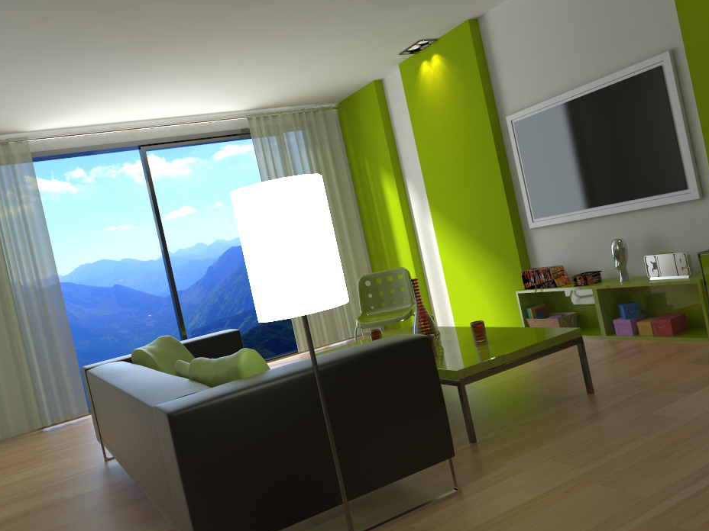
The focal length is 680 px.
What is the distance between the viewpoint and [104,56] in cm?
462

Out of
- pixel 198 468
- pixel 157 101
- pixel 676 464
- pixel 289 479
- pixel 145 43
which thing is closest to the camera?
pixel 198 468

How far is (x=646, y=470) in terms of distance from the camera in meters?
2.43

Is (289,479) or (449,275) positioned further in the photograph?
(449,275)

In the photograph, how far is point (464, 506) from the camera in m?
2.46

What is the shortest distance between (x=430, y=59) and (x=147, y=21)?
2.76m

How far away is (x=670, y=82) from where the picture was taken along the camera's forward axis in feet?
13.7

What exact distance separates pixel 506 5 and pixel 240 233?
13.5ft

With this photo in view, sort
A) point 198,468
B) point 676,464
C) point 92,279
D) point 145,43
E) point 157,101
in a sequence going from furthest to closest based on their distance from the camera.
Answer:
point 92,279
point 157,101
point 145,43
point 676,464
point 198,468

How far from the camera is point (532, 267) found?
18.5 ft

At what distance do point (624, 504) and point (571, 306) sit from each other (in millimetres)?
3218

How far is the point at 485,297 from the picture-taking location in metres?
6.09

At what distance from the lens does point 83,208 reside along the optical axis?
482 inches

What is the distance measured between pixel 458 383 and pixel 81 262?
10.5m

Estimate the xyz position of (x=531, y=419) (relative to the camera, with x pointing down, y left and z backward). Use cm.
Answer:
(75, -86, -331)

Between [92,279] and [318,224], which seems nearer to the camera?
[318,224]

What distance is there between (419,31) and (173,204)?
8.34 metres

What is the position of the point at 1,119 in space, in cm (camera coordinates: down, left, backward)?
(-120, 289, -555)

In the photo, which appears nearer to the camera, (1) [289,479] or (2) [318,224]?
(2) [318,224]

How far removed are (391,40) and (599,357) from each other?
3.10m

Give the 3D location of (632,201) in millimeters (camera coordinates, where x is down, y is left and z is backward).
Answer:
(-436, -1898, -4609)

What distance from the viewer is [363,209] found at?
7.68 meters

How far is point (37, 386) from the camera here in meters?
6.00
